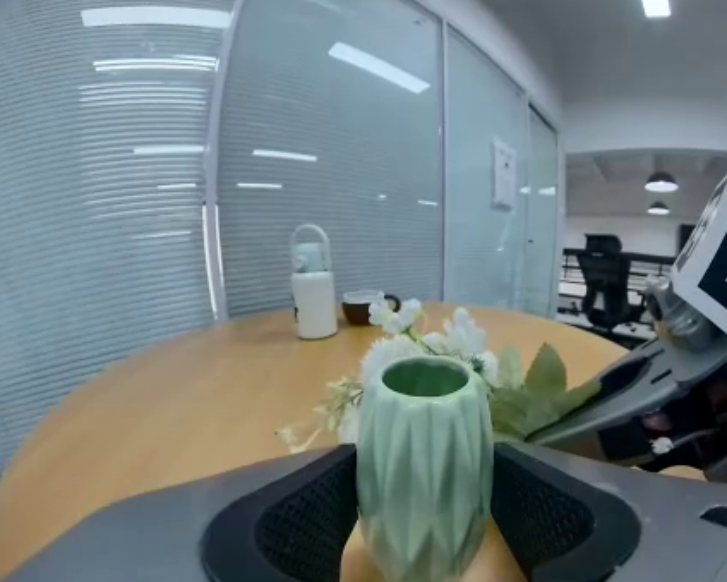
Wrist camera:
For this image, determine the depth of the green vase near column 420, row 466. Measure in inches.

2.5 inches or so.

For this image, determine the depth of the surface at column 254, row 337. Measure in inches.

21.9 inches or so.

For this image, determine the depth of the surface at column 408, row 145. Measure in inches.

45.3 inches or so.

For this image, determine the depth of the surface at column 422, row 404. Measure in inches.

2.7 inches or so.

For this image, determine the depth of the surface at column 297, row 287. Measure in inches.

19.5 inches or so.

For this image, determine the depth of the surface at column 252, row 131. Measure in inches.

31.9 inches or so.

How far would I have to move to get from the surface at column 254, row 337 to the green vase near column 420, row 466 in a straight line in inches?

21.9 inches

